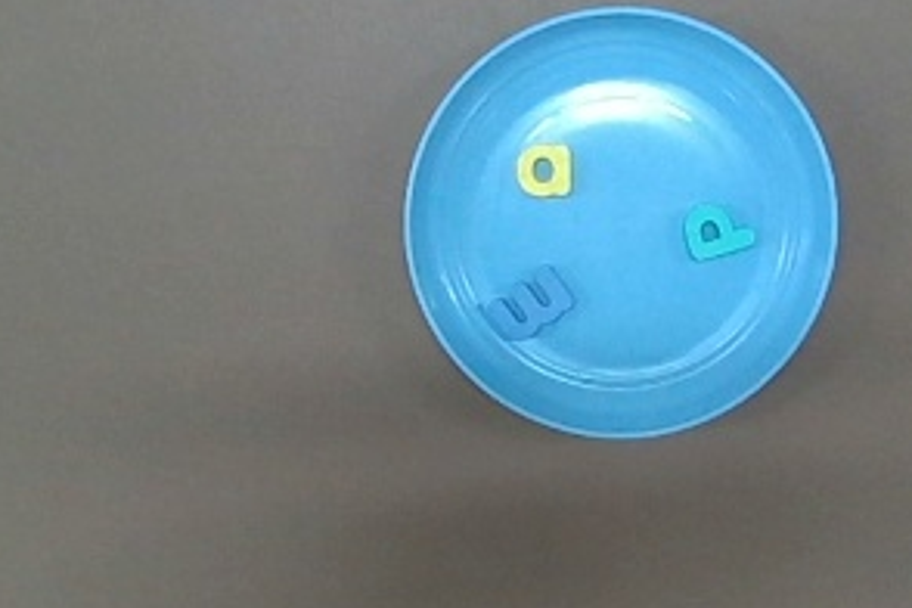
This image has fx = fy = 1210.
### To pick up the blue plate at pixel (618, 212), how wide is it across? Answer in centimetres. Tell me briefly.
The span of the blue plate at pixel (618, 212) from edge to edge is 19.6 centimetres.

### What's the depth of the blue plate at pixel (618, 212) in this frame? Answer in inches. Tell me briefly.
The distance between the lens and the blue plate at pixel (618, 212) is 22.3 inches.

